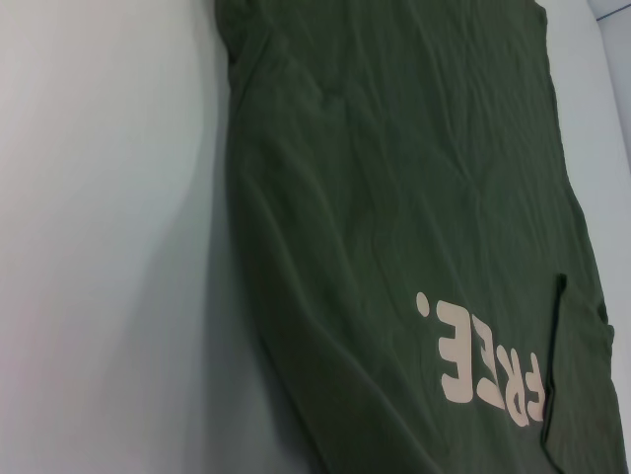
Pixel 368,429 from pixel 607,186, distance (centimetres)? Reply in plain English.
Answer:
Just about 71.5 centimetres.
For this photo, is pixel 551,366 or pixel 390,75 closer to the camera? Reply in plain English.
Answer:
Pixel 390,75 sits closer.
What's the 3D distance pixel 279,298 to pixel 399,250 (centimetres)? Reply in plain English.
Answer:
Approximately 11.3 centimetres.
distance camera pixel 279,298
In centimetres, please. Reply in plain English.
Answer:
I'd say 21.6 centimetres.
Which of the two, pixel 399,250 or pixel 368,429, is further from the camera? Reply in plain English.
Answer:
Farther: pixel 399,250
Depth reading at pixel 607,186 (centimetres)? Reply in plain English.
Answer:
81.2 centimetres from the camera.
